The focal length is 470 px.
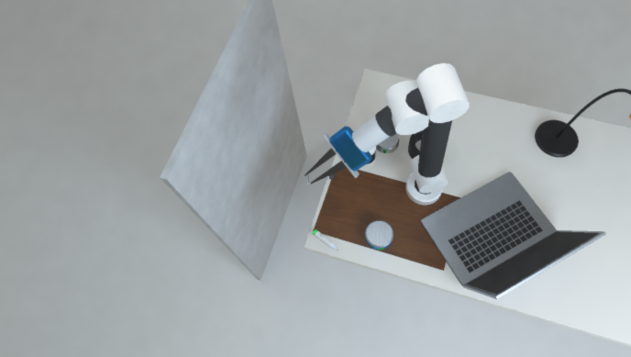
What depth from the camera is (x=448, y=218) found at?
143.0cm

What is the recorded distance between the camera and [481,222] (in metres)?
1.416

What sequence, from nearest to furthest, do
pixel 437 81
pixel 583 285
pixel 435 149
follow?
pixel 437 81 → pixel 435 149 → pixel 583 285

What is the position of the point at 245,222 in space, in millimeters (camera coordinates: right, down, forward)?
(-277, 174, 1881)

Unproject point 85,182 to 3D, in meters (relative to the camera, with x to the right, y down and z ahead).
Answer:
(-1.265, 0.019, 2.647)

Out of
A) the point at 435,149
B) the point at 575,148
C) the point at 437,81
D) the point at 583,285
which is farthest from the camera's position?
the point at 575,148

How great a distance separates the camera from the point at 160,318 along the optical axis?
91.10 inches

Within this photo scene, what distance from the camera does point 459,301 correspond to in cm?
222.3

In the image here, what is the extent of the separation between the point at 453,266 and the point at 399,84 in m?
0.608

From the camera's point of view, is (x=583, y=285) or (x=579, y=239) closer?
(x=579, y=239)

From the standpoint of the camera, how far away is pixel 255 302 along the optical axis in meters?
2.305

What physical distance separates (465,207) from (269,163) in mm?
863

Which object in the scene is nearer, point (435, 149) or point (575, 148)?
point (435, 149)

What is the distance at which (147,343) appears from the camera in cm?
227.3

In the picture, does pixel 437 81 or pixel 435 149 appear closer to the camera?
pixel 437 81

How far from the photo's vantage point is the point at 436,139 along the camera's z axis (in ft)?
3.632

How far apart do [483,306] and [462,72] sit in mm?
1346

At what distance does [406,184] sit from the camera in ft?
4.812

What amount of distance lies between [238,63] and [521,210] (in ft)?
3.185

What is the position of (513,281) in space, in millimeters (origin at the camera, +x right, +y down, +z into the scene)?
(500, 259, 1177)

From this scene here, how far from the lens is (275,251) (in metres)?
2.396

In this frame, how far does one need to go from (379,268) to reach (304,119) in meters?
1.447

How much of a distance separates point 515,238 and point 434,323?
94.8cm
